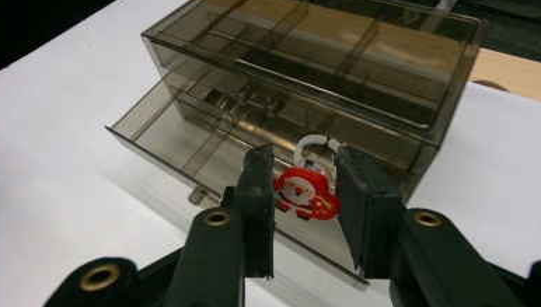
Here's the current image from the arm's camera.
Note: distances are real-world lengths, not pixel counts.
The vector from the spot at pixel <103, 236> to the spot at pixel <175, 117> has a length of 137 millimeters.
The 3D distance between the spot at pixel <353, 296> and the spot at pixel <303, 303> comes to 36 millimeters.
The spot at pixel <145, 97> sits 259 millimeters from the camera.
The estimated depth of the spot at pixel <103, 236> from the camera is 260 millimeters.
